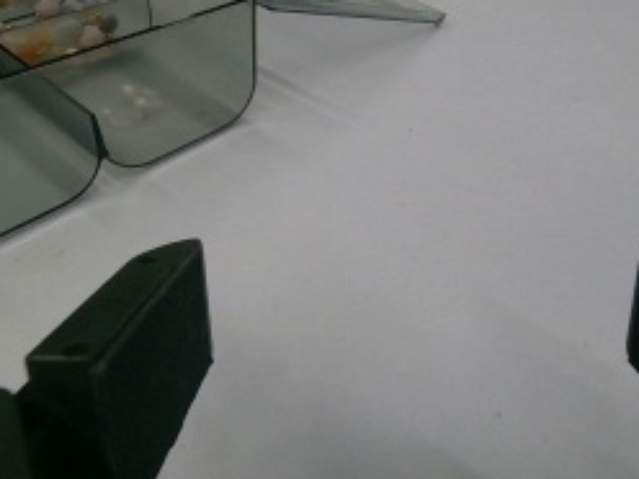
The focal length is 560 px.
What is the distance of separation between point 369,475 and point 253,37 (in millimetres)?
139

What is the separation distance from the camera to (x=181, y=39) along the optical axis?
6.58 inches

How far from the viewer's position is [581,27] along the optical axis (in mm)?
286

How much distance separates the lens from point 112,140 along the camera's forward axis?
6.68 inches

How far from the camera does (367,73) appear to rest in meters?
0.238

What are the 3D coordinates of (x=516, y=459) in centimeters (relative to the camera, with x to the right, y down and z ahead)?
(4.4, 4.9, 12.3)

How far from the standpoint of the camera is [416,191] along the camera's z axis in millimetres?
185

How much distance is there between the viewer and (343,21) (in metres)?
0.270

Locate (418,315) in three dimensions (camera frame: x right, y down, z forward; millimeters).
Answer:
(27, 20, 150)

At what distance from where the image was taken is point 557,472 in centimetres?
12.1

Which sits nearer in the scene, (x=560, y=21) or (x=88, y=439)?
(x=88, y=439)

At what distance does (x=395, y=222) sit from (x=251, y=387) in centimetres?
7.0

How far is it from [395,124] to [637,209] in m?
0.092

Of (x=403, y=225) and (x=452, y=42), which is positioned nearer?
(x=403, y=225)

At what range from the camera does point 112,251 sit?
162mm

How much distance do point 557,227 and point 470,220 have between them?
0.029 metres

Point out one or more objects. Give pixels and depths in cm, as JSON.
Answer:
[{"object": "white table", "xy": [547, 153], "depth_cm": 20.4}]
